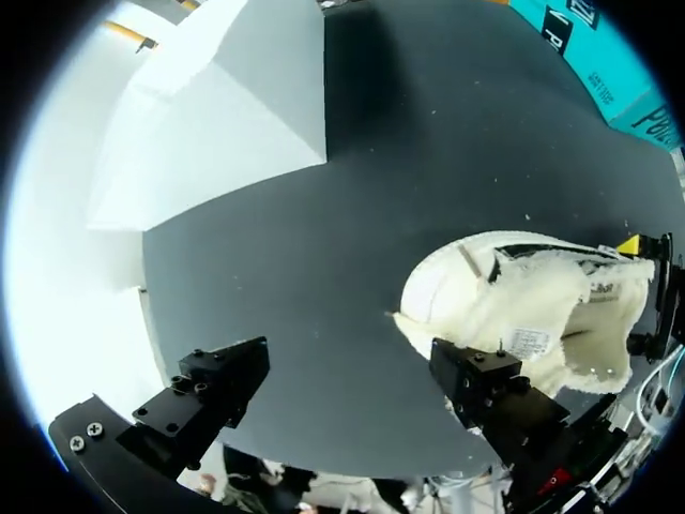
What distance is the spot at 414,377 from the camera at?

around 17.9 cm

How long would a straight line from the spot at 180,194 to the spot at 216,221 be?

around 5.5 cm

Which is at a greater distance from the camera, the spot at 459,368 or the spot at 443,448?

the spot at 443,448

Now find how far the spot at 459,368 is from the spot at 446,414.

around 16.1 cm

